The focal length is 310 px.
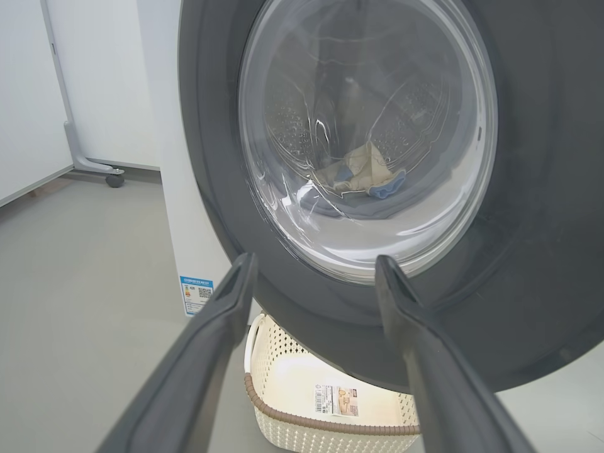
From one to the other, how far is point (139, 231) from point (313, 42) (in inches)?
31.47

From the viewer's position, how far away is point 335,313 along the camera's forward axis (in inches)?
13.23

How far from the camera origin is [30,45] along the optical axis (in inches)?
35.45

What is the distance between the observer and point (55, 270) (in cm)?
78.5

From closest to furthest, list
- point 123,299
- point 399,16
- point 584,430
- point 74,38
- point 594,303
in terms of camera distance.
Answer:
1. point 594,303
2. point 399,16
3. point 584,430
4. point 123,299
5. point 74,38

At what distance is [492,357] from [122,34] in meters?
1.192

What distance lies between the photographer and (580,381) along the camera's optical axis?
23.73 inches

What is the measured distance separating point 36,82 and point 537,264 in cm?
133.6

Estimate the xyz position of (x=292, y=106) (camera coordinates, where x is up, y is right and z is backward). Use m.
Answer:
(0.176, -0.013, -0.445)

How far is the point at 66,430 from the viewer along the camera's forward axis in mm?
486

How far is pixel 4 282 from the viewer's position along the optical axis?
2.419 ft

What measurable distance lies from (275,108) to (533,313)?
38.1 cm

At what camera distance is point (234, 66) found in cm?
36.7

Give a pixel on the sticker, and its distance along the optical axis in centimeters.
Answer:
(336,399), 54.6 centimeters

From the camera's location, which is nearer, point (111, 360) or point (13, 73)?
point (111, 360)

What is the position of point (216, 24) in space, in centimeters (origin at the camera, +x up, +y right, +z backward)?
(22.7, -9.6, -33.8)

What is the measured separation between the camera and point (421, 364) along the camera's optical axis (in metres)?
0.067

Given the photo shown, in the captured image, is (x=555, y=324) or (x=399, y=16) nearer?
(x=555, y=324)
